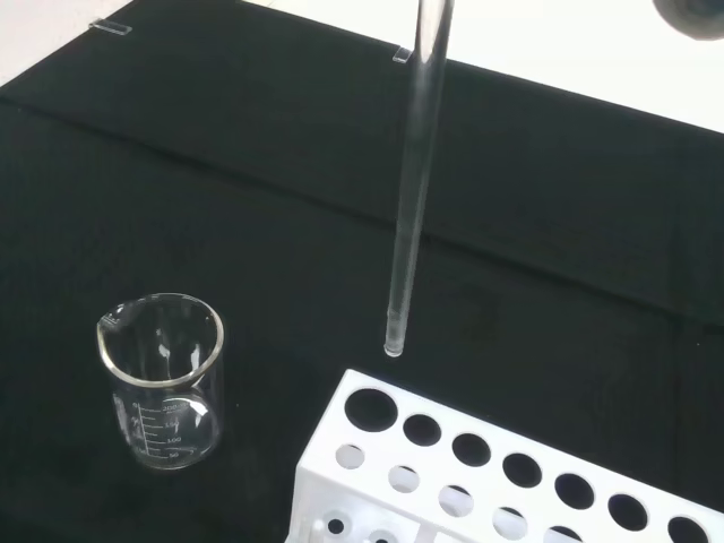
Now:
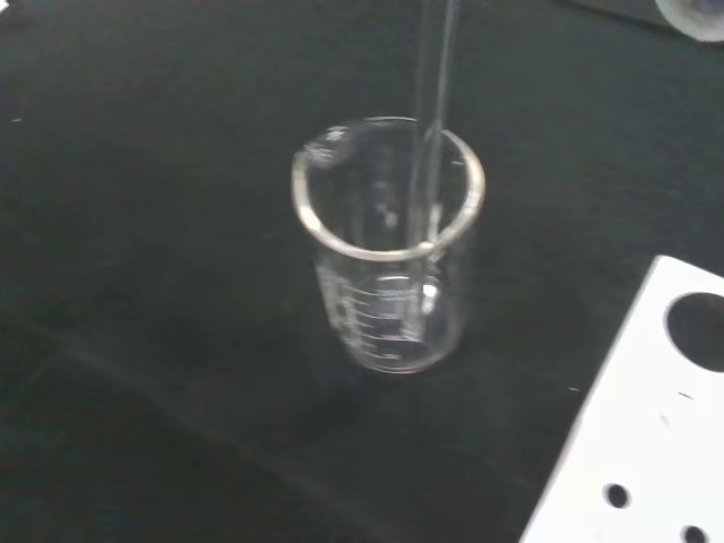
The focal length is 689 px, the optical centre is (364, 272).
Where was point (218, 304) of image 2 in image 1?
[31, 434]
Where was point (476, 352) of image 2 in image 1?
[233, 446]
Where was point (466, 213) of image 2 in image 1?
[217, 351]
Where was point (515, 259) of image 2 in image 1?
[259, 378]
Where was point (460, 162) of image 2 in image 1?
[211, 320]
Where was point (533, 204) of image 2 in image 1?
[270, 338]
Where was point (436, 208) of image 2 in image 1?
[197, 349]
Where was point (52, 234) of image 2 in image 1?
out of view
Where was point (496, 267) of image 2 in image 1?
[246, 385]
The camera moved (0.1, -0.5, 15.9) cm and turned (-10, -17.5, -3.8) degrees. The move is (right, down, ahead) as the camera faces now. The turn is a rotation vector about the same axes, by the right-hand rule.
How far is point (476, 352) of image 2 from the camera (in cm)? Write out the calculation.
Same point in image 1: (233, 446)
Lens distortion: small
With the camera's turn undone = (233, 446) rotated by (10, 17.5, 3.8) degrees = (440, 318)
Shift in x = 440 - 476 = -36 px
Pixels from centre = 440 - 364 = 76 px
Depth = (focal length * move right - pixels from centre * move ahead) / shift = (689 * 0.1 - 76 * 15.9) / (-36) = (68.9 - 1208.4) / (-36) = -1139.5 / (-36) = 31.7 cm
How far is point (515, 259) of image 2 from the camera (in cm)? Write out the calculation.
Same point in image 1: (259, 378)
Lens distortion: small
With the camera's turn undone = (259, 378) rotated by (10, 17.5, 3.8) degrees = (469, 256)
Shift in x = 469 - 515 = -46 px
Pixels from centre = 469 - 364 = 105 px
Depth = (focal length * move right - pixels from centre * move ahead) / shift = (689 * 0.1 - 105 * 15.9) / (-46) = (68.9 - 1669.5) / (-46) = -1600.6 / (-46) = 34.8 cm
